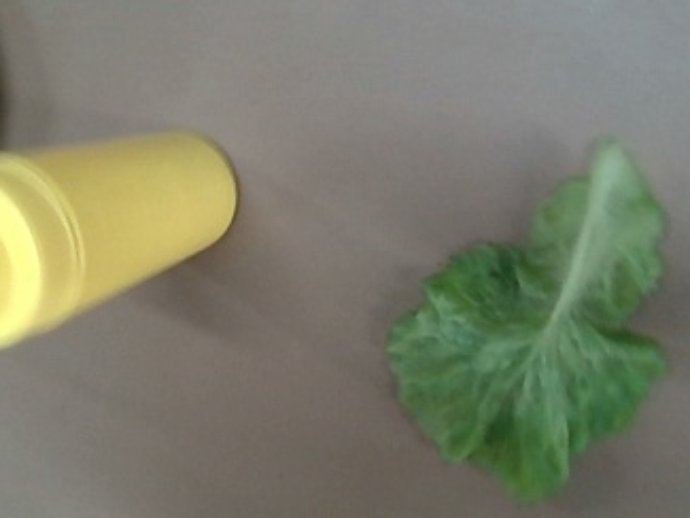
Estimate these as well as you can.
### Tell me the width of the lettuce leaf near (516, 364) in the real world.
14.0 cm

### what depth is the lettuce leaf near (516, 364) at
38.2 cm

